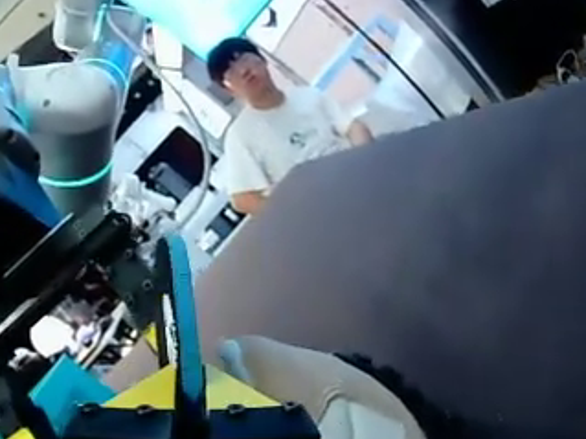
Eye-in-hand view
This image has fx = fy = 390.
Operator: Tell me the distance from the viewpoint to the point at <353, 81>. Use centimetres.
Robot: 290.2 cm.
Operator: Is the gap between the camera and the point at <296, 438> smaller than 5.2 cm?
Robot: No.
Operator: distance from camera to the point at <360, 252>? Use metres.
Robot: 0.390 m.
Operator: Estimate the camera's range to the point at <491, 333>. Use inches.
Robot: 7.5 in.
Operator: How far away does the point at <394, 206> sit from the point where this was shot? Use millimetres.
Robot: 401 mm.
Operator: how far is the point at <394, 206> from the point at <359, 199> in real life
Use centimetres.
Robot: 9.9 cm.
